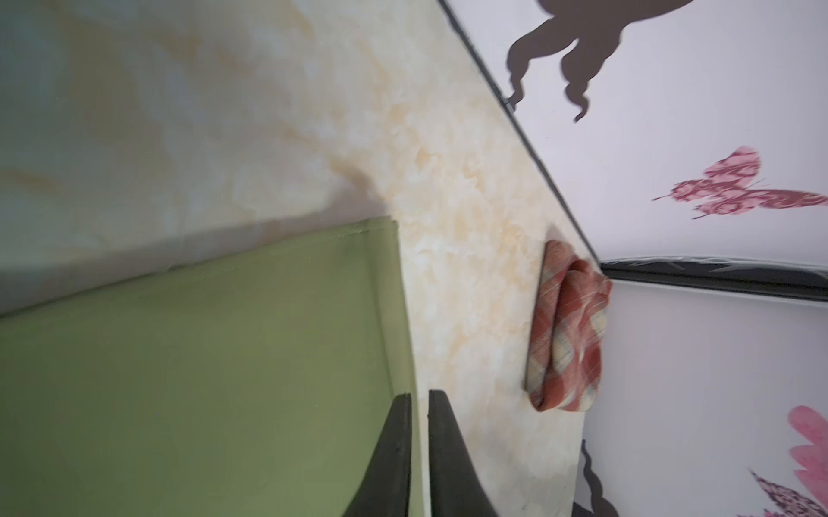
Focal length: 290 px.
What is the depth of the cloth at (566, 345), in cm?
38.9
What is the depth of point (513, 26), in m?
0.286
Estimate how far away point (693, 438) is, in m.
0.569
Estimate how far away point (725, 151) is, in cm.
36.2
